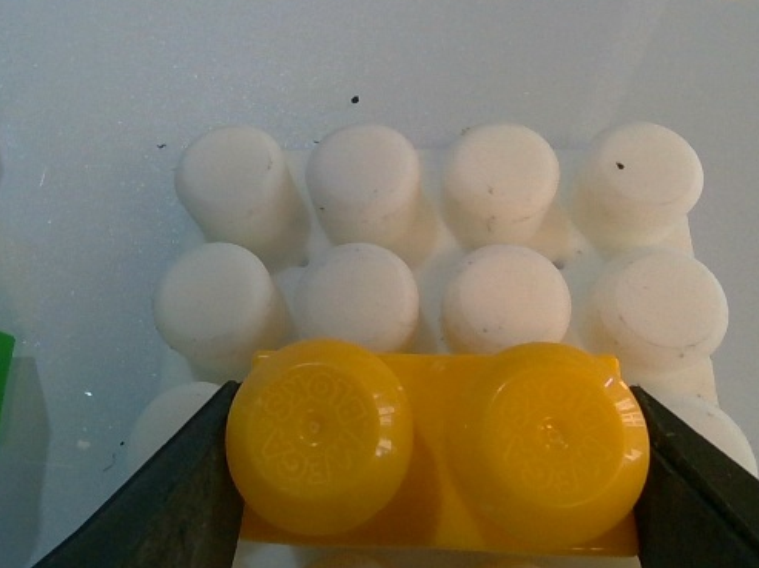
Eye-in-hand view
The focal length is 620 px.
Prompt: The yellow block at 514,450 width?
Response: Roughly 2.7 cm.

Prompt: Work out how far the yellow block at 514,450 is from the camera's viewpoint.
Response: Roughly 7.7 cm.

